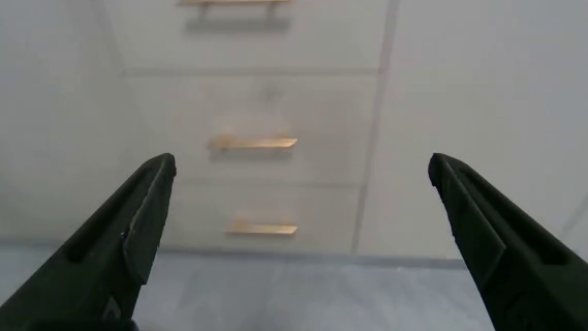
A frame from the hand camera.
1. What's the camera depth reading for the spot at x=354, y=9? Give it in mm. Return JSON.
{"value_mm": 468}
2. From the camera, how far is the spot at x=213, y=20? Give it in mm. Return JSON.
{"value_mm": 485}
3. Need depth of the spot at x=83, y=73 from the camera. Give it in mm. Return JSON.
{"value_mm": 555}
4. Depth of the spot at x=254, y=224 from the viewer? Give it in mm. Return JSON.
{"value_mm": 809}
